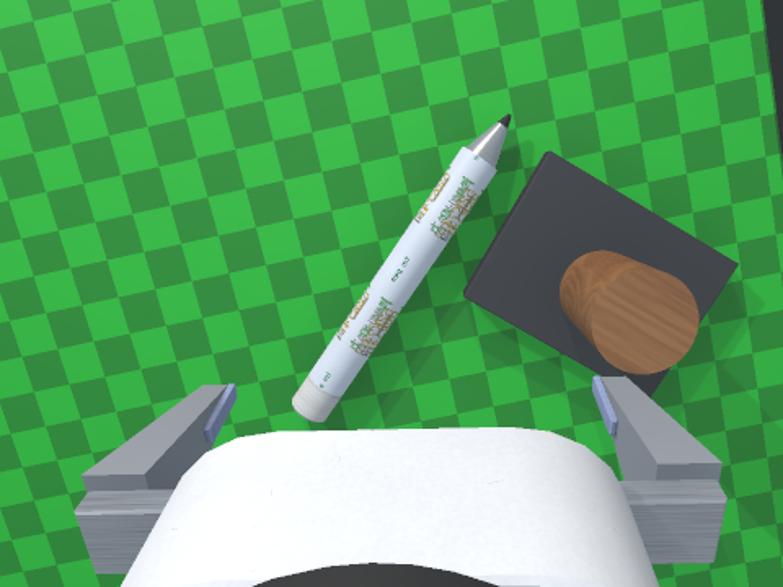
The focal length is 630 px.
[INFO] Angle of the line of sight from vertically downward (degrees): 11
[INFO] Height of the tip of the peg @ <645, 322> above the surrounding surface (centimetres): 5.7
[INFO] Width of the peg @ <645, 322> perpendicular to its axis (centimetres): 3.3
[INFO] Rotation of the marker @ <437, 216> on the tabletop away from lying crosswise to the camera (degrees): 56
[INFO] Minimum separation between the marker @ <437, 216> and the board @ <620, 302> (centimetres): 1.3
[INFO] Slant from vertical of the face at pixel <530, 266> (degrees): 90
